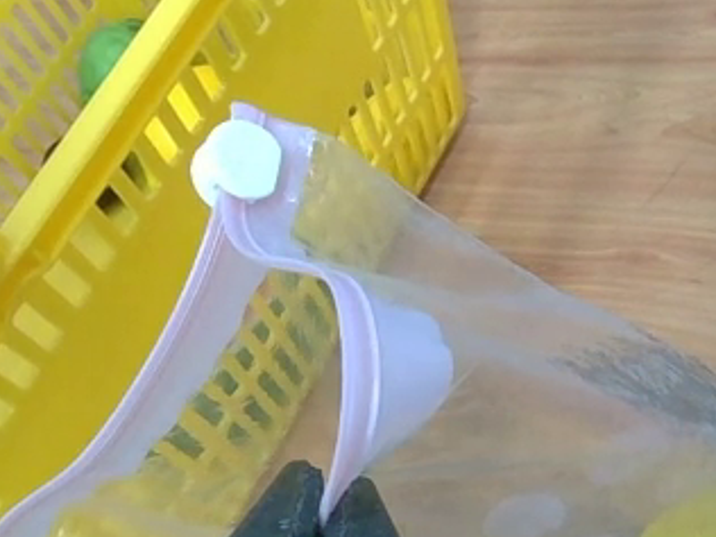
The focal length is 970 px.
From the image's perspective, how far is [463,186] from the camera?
0.56 metres

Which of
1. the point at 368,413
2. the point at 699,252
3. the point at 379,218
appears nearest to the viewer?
the point at 368,413

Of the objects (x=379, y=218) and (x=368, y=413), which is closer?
(x=368, y=413)

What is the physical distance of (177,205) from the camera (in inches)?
14.48

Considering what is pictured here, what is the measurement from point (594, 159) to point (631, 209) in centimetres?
4.0

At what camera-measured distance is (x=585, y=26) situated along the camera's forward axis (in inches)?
23.30

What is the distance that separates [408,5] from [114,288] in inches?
8.47

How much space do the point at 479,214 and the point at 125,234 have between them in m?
0.24

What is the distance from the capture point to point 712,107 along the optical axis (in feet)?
1.73

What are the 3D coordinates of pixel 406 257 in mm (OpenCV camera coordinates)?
(10, -2, 192)

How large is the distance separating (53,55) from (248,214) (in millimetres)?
513

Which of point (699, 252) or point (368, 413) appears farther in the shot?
point (699, 252)

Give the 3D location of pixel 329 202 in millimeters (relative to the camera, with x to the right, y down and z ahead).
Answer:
(-5, -12, 188)

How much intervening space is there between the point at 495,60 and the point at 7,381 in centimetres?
38.5

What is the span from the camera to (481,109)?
584 mm

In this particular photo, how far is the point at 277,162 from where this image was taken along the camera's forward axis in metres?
0.18

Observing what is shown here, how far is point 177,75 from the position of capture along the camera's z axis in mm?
334

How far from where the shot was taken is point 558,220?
521 mm

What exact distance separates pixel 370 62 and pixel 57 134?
0.921 ft

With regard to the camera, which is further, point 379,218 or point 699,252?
point 699,252

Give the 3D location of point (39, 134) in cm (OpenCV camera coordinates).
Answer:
(-20.6, -8.5, 64.4)

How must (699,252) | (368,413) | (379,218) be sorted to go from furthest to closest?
(699,252) > (379,218) > (368,413)

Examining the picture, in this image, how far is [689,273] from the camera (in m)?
0.48
